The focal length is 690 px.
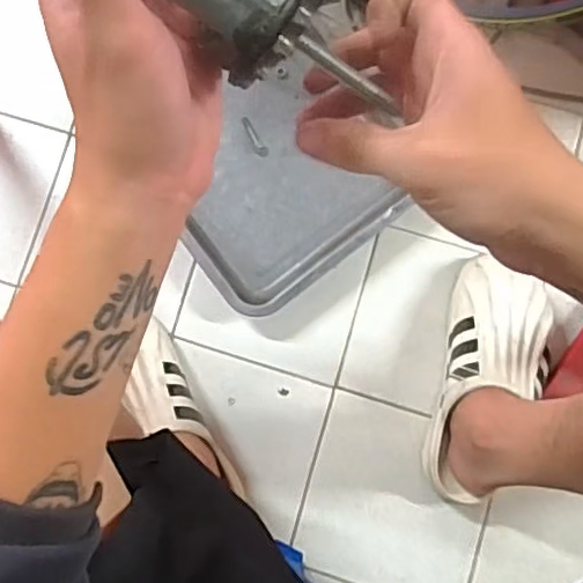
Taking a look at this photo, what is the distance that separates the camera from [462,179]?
26.1cm

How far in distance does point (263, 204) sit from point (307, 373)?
0.210 m

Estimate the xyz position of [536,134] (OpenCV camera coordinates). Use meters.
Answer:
(0.094, -0.061, 0.270)

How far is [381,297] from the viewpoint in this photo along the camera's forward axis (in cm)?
84.2

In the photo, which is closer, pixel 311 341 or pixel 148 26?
pixel 148 26

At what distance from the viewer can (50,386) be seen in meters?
0.261

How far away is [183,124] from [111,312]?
78mm

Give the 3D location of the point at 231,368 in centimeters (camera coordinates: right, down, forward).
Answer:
(-7.2, 9.0, 82.9)

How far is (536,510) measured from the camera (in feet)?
2.765

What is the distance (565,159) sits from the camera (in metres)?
0.270

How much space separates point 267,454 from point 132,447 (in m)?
0.362

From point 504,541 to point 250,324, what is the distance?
377 mm

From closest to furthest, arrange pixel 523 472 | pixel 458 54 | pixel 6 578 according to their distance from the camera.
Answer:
pixel 6 578, pixel 458 54, pixel 523 472

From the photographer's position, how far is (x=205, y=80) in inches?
11.09

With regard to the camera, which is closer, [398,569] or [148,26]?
[148,26]

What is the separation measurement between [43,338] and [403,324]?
2.055 feet

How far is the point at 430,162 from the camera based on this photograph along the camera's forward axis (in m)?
0.264

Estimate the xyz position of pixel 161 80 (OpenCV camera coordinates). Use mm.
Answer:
(-46, -74, 234)

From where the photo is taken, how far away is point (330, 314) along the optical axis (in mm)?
849

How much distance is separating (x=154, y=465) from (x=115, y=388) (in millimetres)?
224

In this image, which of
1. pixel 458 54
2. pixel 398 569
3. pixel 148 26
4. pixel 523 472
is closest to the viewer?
pixel 148 26

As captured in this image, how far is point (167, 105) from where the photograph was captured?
0.789 feet
